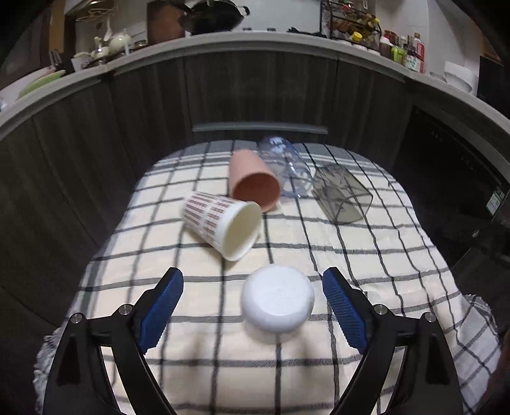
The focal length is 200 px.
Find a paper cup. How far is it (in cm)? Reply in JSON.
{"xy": [227, 223], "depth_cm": 20.2}
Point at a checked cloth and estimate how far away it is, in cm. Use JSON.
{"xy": [206, 365], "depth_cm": 14.9}
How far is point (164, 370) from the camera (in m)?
0.139
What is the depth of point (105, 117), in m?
0.606
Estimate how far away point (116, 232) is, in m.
0.272
